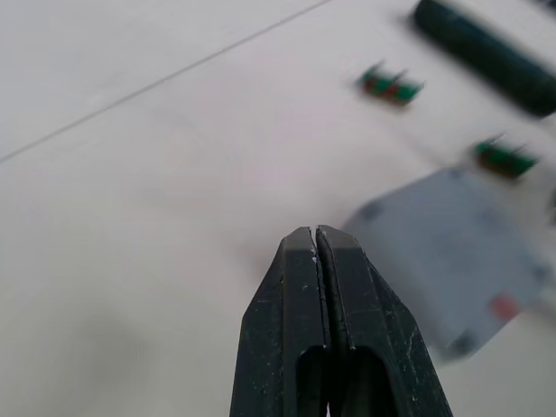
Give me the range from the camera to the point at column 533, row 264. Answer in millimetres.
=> Looks like 173 millimetres.
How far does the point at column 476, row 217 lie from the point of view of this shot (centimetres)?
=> 18.1 centimetres from the camera.
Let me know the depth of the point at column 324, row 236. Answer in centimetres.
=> The point at column 324, row 236 sits about 8.2 centimetres away.
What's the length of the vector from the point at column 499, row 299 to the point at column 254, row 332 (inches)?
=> Roughly 5.6 inches in a straight line.
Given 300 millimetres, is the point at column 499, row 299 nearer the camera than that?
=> yes
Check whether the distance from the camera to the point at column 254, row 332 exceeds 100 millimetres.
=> no
